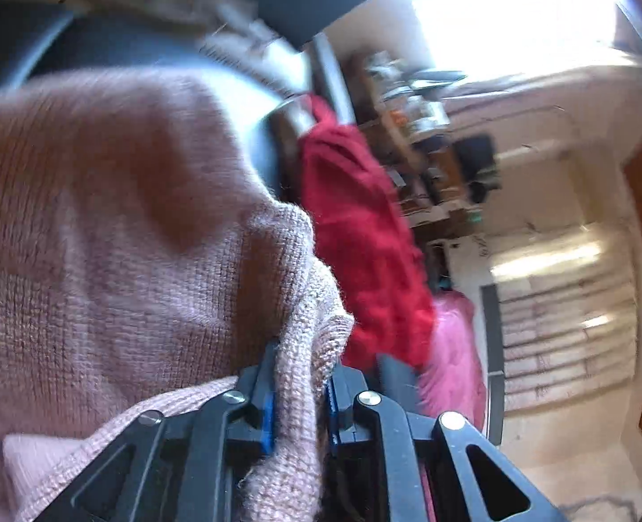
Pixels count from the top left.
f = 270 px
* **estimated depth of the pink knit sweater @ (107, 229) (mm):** 114
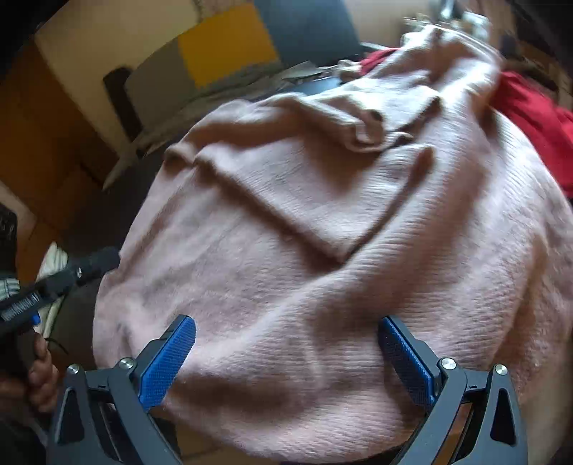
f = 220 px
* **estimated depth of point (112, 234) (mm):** 318
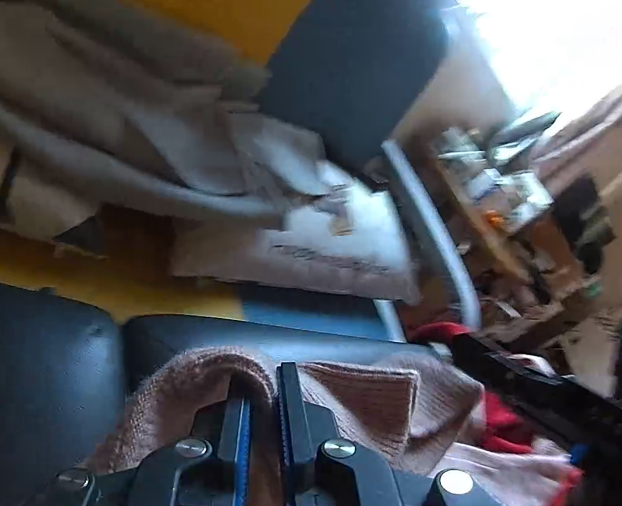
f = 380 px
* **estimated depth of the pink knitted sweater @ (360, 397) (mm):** 160
